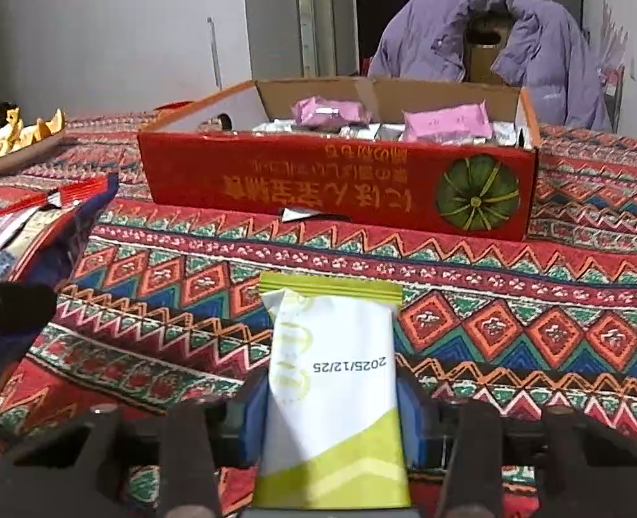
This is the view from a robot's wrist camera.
lens-to-pixel 503,74 distance:
40.9 inches.
closer to viewer pixel 228,433 vs the white-and-green snack pouch @ 334,381:
Pixel 228,433.
pixel 503,74 to the white-and-green snack pouch @ 334,381 straight line:
44.2 inches.
pixel 405,404 vs pixel 359,41 closest:
Pixel 405,404.
closer: pixel 395,39 or pixel 127,63:
Pixel 395,39.
camera range to pixel 492,173:
11.6 inches.
